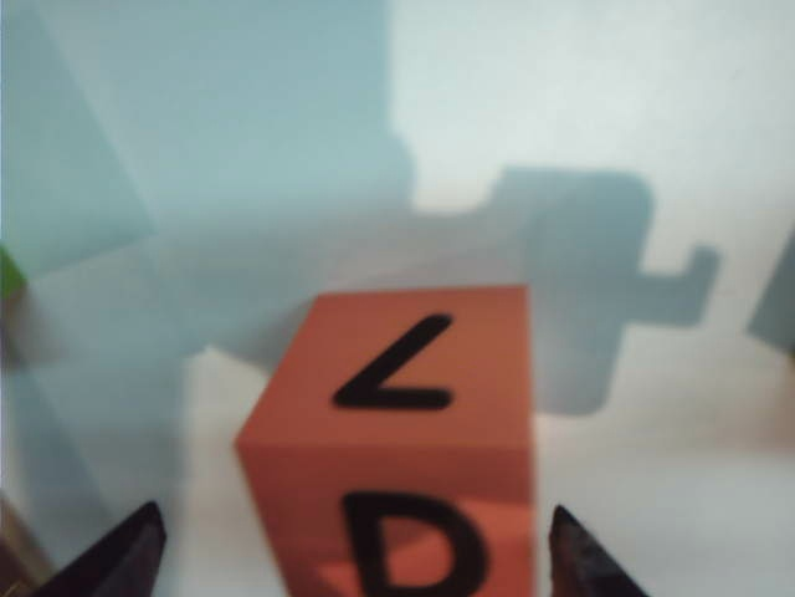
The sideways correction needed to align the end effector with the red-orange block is 6 mm to the right.
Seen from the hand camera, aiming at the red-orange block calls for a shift up.
